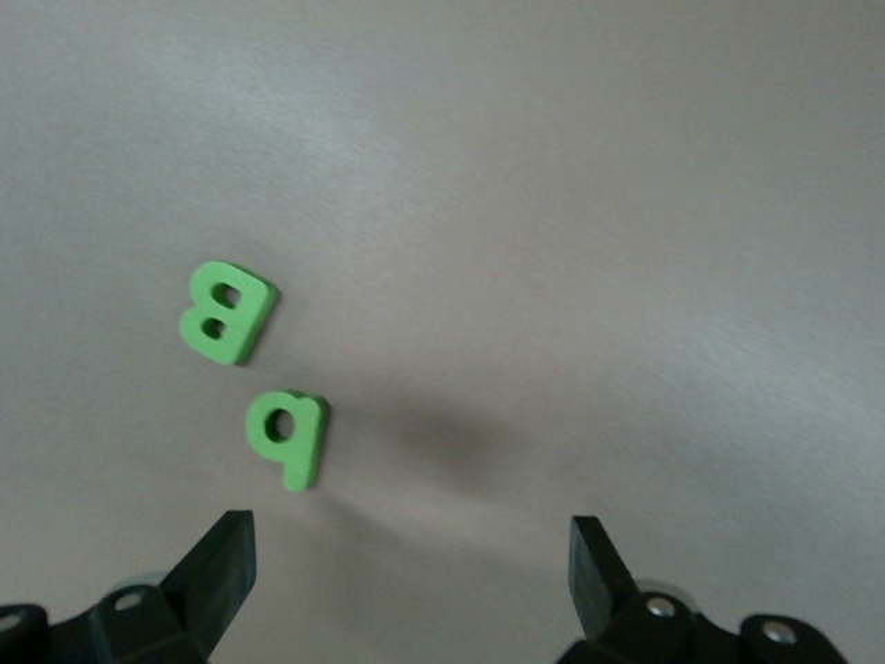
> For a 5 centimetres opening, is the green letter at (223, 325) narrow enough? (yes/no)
Yes.
